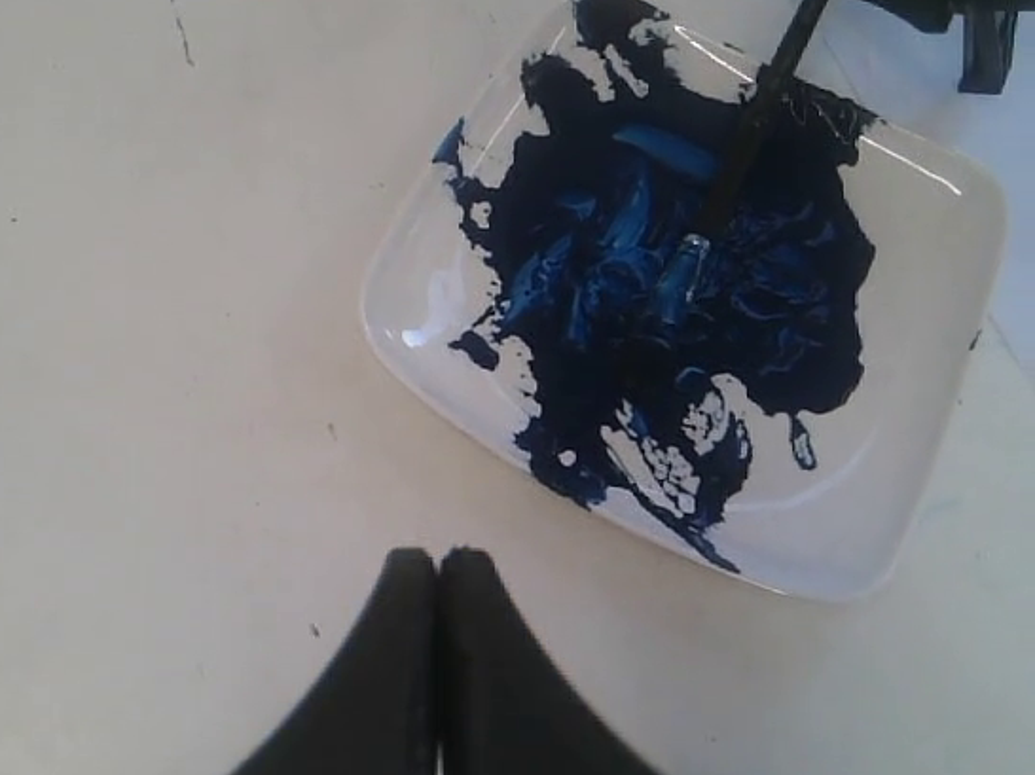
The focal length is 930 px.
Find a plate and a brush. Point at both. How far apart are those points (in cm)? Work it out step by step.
Plate: pixel (922, 336), depth: about 41.1 cm
Brush: pixel (761, 99), depth: about 44.1 cm
Gap across the image: about 12.7 cm
Depth gap = 44.1 - 41.1 = 3.0 cm
Distance = sqrt(gap across the image^2 + depth gap^2) = sqrt(12.7^2 + 3.0^2) = 13.0 cm
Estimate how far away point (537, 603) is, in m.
0.353
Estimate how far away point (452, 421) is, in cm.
36.3
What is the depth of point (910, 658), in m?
0.358
